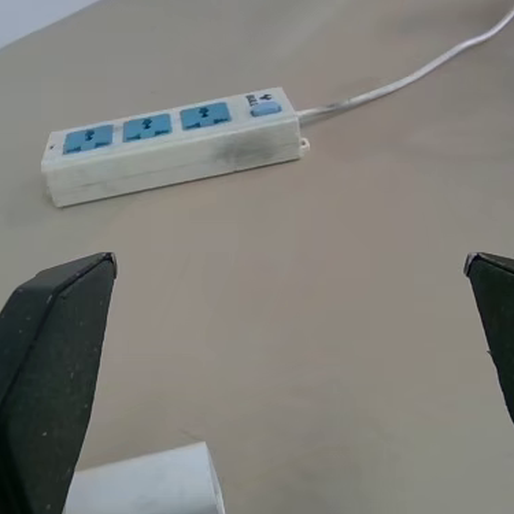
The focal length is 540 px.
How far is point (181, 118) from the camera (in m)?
0.365
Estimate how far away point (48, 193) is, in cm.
36.9
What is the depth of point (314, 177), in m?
0.340
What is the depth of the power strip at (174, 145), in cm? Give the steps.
Physical size ≈ 16.5 cm
Endpoints: (43, 172), (298, 120)
Apparent size = √((298 − 43)² + (172 − 120)²) = 260 px
Depth = focal length × physical size / apparent size = 540 × 16.5 / 260 = 34.3 cm
